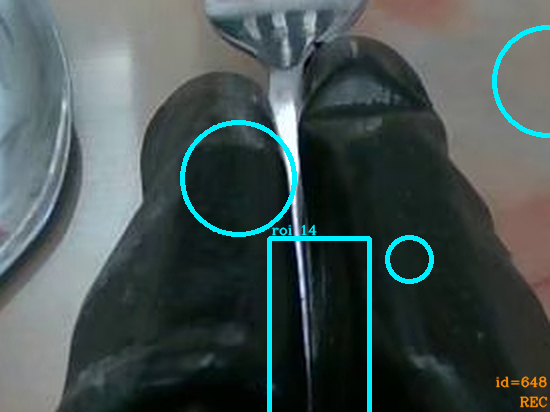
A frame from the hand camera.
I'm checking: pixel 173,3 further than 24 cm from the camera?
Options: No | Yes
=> No
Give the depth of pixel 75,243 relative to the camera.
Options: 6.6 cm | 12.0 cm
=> 12.0 cm
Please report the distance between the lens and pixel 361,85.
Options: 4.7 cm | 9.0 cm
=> 9.0 cm
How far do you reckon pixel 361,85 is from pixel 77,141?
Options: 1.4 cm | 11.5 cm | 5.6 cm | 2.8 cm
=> 5.6 cm
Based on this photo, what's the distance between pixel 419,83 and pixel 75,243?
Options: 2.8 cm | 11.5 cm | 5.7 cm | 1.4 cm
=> 5.7 cm
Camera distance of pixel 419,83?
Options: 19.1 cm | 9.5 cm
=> 9.5 cm
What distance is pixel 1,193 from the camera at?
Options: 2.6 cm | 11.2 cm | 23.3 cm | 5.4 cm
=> 11.2 cm
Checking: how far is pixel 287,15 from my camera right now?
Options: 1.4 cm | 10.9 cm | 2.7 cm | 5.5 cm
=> 10.9 cm
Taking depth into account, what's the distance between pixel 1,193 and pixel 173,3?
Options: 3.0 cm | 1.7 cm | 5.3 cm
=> 5.3 cm
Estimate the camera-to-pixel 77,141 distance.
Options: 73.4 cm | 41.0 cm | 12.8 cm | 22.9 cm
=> 12.8 cm
